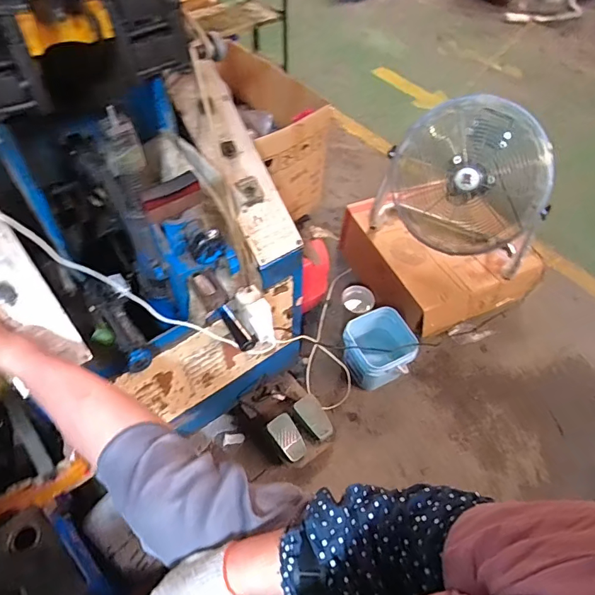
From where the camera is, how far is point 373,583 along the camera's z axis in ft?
1.393

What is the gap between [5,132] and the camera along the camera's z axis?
0.716m

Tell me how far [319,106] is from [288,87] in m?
0.115

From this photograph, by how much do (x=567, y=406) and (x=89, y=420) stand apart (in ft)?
5.297

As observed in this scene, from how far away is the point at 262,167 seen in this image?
1.036 m

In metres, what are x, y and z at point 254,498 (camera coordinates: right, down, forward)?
(-0.056, 0.268, 0.579)

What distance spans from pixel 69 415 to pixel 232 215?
489 millimetres

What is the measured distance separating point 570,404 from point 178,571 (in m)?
1.579

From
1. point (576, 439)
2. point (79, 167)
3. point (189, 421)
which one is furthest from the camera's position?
point (576, 439)

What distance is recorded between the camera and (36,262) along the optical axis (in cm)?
86.9

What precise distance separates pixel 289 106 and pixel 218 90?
0.519 metres

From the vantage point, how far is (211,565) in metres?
0.481

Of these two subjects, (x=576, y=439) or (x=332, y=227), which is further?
(x=332, y=227)

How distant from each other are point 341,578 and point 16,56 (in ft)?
2.516

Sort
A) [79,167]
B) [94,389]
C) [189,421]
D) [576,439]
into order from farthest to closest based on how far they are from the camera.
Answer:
[576,439], [189,421], [79,167], [94,389]

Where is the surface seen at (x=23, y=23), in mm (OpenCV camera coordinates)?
(-357, -359, 612)

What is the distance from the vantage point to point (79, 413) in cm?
65.3

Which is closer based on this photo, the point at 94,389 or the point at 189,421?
the point at 94,389

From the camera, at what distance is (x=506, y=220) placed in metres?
1.597

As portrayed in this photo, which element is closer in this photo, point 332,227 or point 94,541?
point 94,541

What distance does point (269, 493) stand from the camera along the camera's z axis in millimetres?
602

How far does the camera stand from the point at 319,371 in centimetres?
154.5

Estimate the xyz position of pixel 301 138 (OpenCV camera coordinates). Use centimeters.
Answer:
(1.5, -47.1, 131.9)
